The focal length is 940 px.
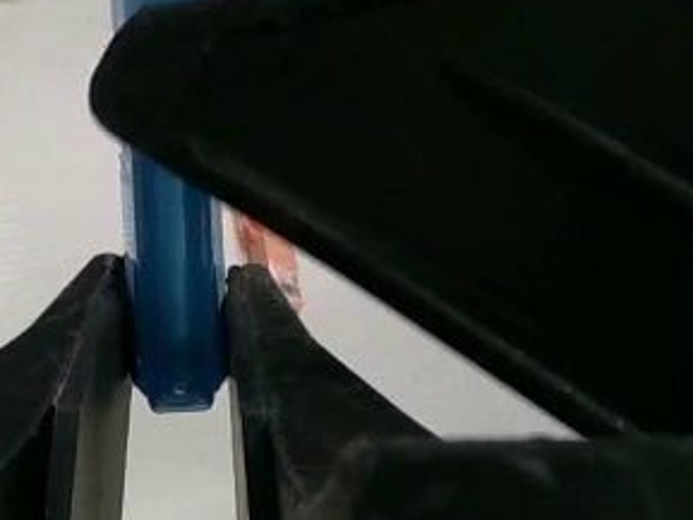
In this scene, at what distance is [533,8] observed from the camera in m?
0.088

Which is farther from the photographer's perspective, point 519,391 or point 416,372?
point 416,372

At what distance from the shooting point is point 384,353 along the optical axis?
0.470 meters

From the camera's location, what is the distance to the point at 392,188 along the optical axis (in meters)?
0.092

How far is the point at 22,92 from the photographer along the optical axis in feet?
1.190

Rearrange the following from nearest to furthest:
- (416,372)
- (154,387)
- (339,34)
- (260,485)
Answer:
(260,485) < (339,34) < (154,387) < (416,372)

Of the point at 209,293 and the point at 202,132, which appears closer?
the point at 202,132

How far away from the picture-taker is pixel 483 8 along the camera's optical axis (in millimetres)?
88

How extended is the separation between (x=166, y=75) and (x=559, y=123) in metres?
0.037

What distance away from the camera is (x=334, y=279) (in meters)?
0.464

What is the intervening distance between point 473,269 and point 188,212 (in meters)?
0.044

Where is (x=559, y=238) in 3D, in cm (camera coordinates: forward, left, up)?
(9.4, -2.0, 0.2)

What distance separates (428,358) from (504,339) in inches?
15.84

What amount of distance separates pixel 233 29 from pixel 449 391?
426 millimetres

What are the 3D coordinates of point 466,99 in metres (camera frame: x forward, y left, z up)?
(0.090, -0.011, 0.015)

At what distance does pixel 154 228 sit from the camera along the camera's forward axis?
122 millimetres

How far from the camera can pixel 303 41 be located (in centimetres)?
8.8

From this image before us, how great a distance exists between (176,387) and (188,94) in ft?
0.162

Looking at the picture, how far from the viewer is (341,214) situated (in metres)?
0.092

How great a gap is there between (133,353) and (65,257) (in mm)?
262

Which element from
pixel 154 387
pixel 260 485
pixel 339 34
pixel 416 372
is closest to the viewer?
pixel 260 485

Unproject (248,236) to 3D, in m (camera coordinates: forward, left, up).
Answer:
(0.426, 0.045, 0.011)
